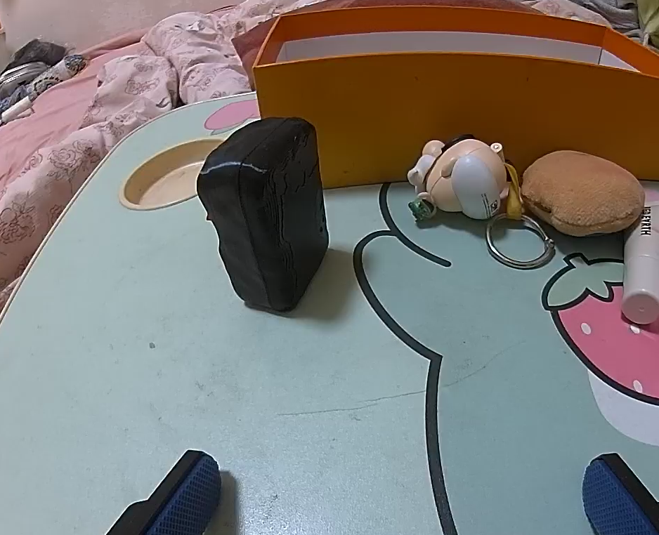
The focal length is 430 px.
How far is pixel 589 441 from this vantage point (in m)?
0.102

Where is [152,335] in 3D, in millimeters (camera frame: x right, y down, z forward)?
(-68, 24, 154)

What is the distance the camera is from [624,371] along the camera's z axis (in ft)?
0.380

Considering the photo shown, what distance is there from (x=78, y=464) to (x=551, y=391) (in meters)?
0.157

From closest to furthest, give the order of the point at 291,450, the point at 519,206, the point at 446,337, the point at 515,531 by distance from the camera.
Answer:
the point at 515,531
the point at 291,450
the point at 446,337
the point at 519,206

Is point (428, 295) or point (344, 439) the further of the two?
point (428, 295)

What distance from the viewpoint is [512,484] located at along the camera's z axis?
0.097 meters

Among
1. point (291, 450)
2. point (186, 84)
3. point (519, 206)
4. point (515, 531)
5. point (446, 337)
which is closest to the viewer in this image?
point (515, 531)

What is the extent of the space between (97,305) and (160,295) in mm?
34

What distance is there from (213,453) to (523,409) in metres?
0.094

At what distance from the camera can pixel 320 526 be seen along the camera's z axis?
98 millimetres

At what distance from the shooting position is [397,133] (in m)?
0.186

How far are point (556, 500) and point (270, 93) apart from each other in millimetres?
180

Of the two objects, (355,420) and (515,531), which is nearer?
(515,531)

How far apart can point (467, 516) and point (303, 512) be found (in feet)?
0.143

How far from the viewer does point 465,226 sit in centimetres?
17.7

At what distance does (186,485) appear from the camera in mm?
91

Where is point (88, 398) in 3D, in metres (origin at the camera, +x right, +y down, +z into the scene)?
(-0.091, 0.043, 0.137)

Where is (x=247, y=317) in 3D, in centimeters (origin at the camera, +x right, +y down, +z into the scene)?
(-3.0, 1.7, 15.4)

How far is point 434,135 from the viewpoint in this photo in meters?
0.186

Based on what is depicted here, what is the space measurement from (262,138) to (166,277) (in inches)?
3.19

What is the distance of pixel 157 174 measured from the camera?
0.868 feet

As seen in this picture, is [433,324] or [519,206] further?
[519,206]
